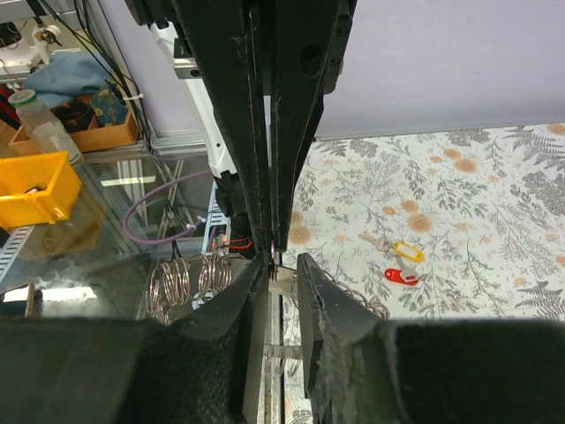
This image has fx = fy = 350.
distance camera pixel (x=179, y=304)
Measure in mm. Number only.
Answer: 512
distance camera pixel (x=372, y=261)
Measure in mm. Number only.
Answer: 536
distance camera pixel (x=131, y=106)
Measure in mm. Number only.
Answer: 735
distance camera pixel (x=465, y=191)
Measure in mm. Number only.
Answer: 616
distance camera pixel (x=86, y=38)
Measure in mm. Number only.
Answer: 621
